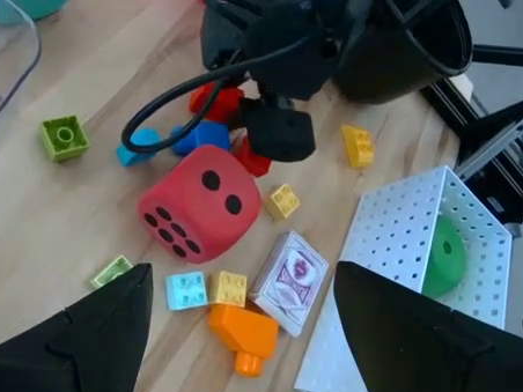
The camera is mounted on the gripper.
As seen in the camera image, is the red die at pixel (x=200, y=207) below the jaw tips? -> no
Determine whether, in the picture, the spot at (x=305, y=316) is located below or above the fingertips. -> below
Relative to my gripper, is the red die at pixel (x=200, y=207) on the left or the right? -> left
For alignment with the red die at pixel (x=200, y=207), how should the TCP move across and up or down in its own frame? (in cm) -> left by 2.0cm / down by 4.5cm
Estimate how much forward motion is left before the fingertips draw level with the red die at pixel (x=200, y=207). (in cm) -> ~19.0cm
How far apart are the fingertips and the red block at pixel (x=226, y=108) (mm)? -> ~328mm
